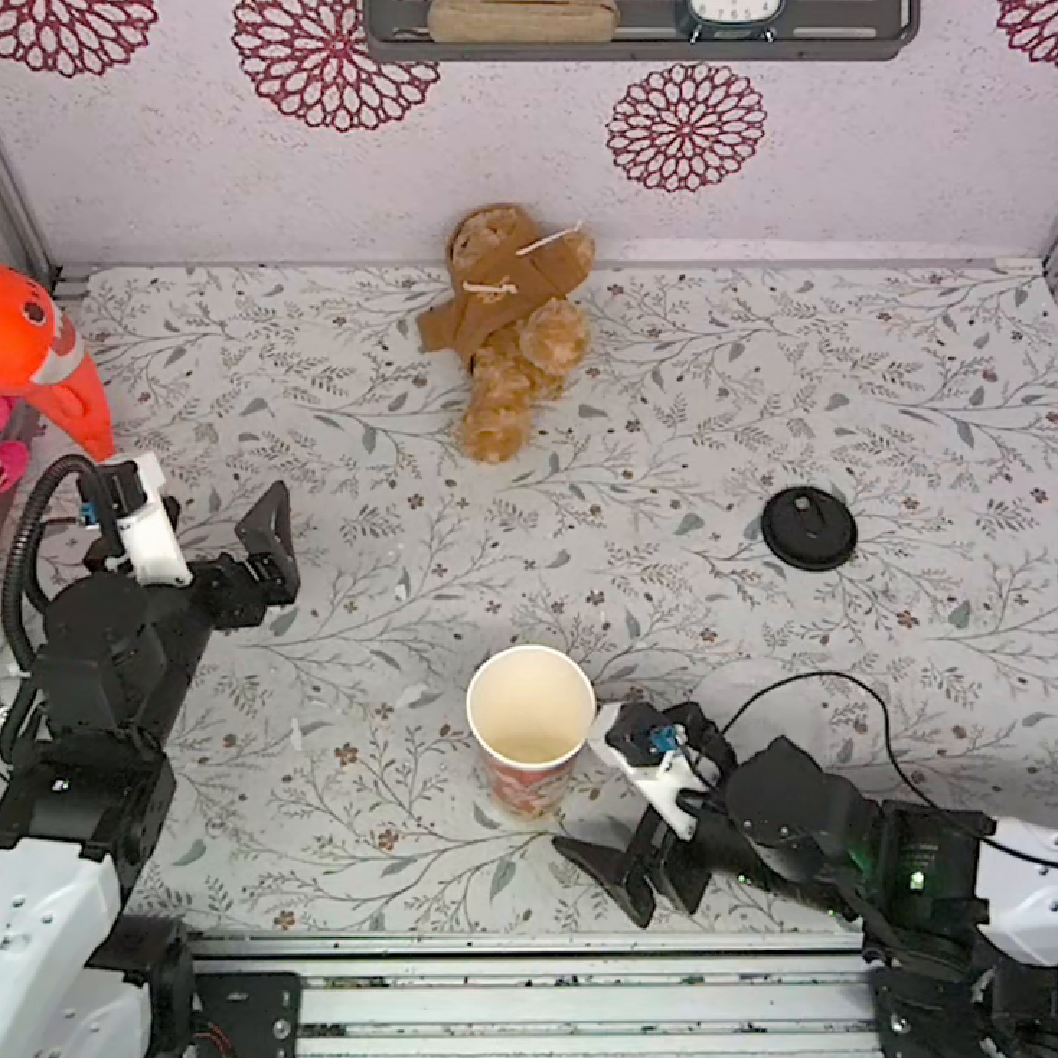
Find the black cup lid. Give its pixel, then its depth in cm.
(807, 528), 100.7 cm
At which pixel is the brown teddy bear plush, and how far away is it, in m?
(510, 304), 1.091 m
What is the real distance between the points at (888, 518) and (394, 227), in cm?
62.3
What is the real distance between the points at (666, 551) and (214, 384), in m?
0.504
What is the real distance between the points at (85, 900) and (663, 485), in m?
0.648
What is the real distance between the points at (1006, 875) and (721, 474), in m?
0.517
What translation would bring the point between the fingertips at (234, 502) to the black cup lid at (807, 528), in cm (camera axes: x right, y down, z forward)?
48.8, 4.9, 20.1
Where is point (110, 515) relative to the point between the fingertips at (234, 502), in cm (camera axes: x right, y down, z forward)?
-3.9, -1.0, -14.8
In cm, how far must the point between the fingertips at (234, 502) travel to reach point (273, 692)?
20.9
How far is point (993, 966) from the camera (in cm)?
60.1
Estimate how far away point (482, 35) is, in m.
0.915
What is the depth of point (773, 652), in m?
0.945
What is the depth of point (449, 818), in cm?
85.3
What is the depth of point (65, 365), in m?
0.957
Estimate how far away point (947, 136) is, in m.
1.162
